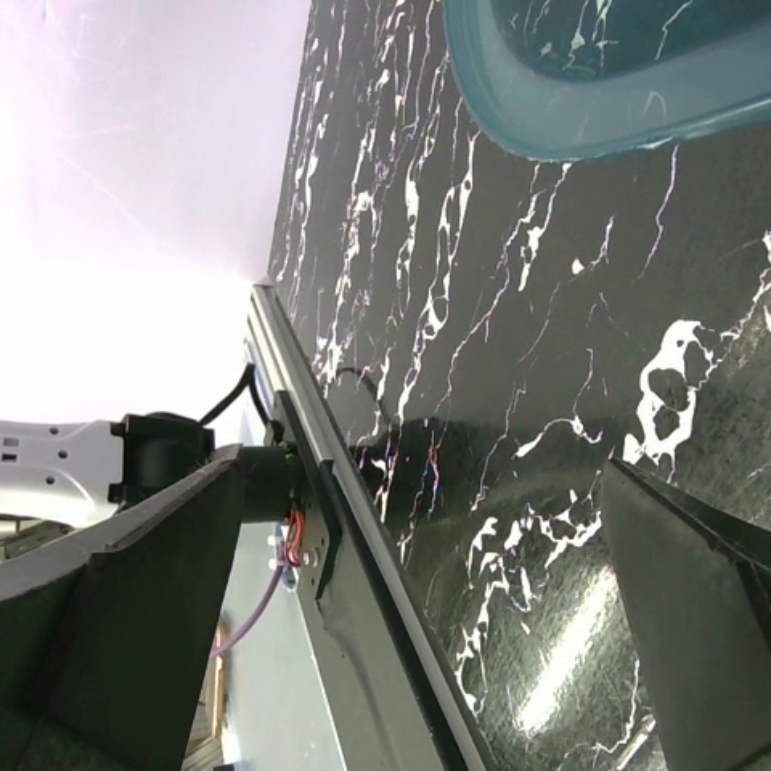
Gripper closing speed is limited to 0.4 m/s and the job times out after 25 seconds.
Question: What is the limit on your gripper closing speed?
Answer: Your gripper closing speed is limited to 0.4 m/s.

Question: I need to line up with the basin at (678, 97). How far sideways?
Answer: Right: 4.0 centimetres

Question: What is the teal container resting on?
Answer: The black, white-veined surface.

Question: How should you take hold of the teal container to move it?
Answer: Grip it gently by its rim and keep it level as you lift.

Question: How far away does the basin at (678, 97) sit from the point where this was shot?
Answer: 9.4 centimetres

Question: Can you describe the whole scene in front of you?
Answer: You are looking over a glossy black surface with white marble-like veins, with a teal container at the top right. A metal rail runs along the edge of the surface, with a white and black mechanical part and some coloured wires beside it. Two dark gripper fingers reach in from the left and right sides, and there is a bright pale area at the upper left.

